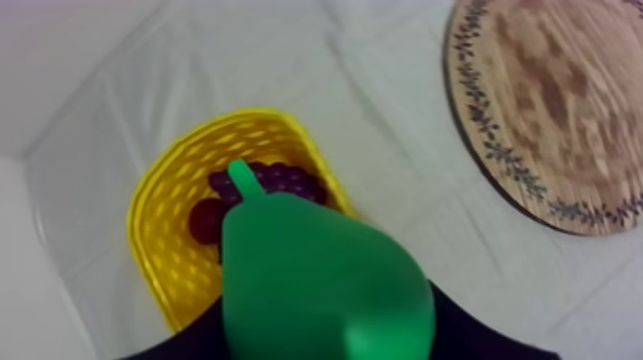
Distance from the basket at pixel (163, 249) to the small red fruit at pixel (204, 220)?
4.9 centimeters
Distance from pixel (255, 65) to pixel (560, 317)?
43.9 centimeters
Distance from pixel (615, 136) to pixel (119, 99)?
61.4 centimeters
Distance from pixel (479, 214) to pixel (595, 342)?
21.9 centimeters
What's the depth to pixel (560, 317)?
31.8 centimeters
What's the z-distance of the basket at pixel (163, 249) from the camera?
31.4 centimeters
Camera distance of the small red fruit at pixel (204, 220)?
34.0 centimeters
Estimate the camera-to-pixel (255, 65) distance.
39.8 centimeters
